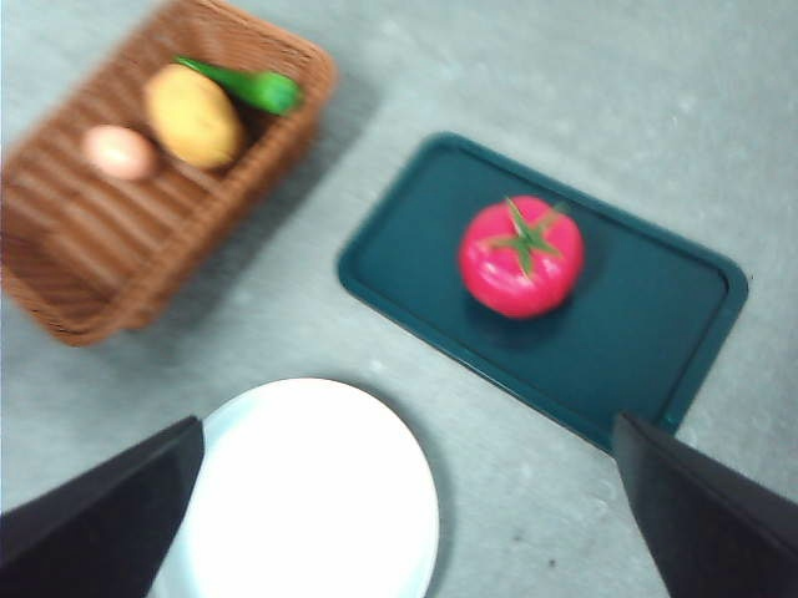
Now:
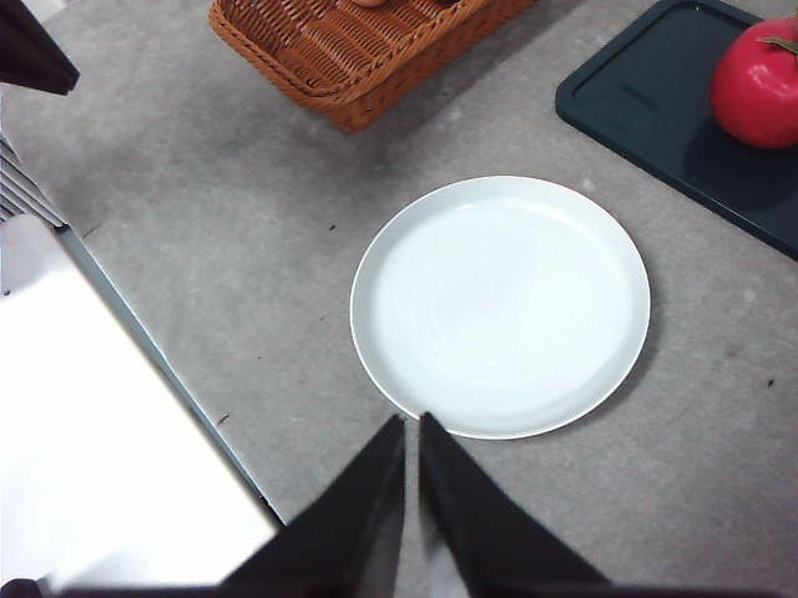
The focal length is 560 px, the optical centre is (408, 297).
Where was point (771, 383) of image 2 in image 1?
[552, 563]
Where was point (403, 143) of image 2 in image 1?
[193, 338]
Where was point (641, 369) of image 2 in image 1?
[441, 568]
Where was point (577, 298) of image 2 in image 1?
[377, 501]
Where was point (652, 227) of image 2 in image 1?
[438, 406]
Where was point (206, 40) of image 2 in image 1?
out of view
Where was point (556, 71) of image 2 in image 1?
[334, 234]
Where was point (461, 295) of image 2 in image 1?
[269, 517]
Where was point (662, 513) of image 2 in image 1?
out of view
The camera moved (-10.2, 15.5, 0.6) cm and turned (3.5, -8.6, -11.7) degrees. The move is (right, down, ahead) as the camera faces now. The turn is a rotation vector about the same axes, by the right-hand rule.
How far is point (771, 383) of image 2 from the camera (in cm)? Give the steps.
Same point in image 1: (552, 563)
Lens distortion: small
Corrected for the turn = (552, 563) rotated by (-3.5, 8.6, 11.7) degrees = (585, 654)
Shift in y = 654 − 383 = 271 px
Pixels from centre = 654 − 297 = 357 px
Depth = (focal length × move down − pixels from centre × move ahead) ÷ shift = (560 × 15.5 − 357 × 0.6) ÷ 271 = (8680 − 214.2) ÷ 271 = 8465.8 ÷ 271 = 31.2 cm
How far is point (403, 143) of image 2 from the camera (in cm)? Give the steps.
Same point in image 1: (193, 338)
Lens distortion: small
Corrected for the turn = (193, 338) rotated by (-3.5, 8.6, 11.7) degrees = (277, 335)
Shift in y = 335 − 143 = 192 px
Pixels from centre = 335 − 297 = 38 px
Depth = (focal length × move down − pixels from centre × move ahead) ÷ shift = (560 × 15.5 − 38 × 0.6) ÷ 192 = (8680 − 22.8) ÷ 192 = 8657.2 ÷ 192 = 45.1 cm
